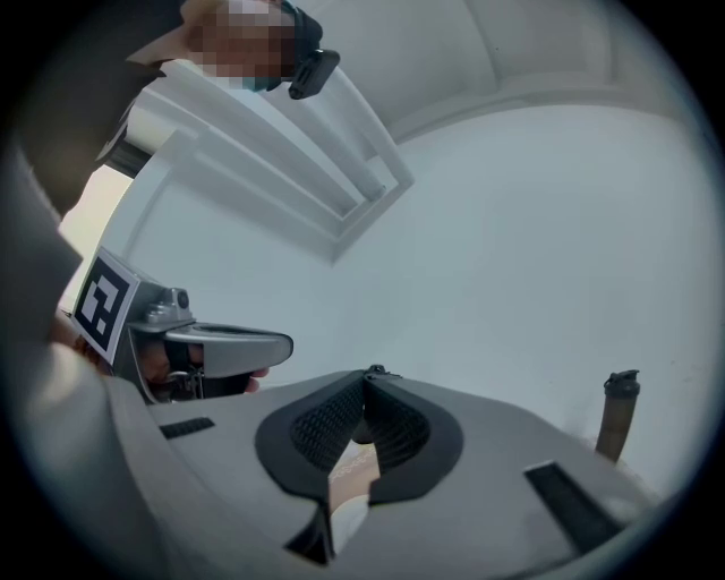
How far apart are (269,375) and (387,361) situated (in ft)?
1.812

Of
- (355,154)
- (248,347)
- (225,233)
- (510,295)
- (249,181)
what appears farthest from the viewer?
(355,154)

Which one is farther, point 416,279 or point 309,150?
point 309,150

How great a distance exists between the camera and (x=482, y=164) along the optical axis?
629mm

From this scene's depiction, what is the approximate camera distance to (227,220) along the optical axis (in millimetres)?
606

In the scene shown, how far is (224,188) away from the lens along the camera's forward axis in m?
0.587

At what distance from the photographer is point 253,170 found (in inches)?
27.20

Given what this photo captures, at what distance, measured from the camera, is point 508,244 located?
1.647 feet

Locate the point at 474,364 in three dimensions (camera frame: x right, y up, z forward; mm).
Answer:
(360, -247, 476)

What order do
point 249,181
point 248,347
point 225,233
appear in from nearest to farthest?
point 248,347, point 225,233, point 249,181

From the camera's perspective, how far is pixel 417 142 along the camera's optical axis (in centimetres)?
95.3

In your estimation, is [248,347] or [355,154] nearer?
[248,347]

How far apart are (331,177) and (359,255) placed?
526 mm

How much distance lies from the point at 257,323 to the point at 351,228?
0.774 meters

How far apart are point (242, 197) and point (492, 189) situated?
3.738 feet

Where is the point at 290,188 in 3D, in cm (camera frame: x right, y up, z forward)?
(-42.7, 58.5, 87.0)

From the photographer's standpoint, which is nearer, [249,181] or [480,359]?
[480,359]

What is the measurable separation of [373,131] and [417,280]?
2.306ft

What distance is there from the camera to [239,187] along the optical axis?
64.4 cm

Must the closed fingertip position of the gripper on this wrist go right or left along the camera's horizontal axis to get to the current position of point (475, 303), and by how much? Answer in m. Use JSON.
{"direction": "right", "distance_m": 0.393}

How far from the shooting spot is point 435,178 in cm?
77.7

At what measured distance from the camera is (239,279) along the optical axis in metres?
0.646

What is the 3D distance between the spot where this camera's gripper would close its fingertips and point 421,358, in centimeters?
56.7

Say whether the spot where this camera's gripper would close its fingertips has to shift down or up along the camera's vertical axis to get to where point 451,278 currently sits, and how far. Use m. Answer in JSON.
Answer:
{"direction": "up", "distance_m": 0.094}

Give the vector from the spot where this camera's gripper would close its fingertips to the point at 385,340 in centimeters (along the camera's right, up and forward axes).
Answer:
(9.9, -16.4, 59.1)

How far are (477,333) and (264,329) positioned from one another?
2.824 ft

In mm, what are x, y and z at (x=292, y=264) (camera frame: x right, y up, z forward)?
(-375, 128, 860)
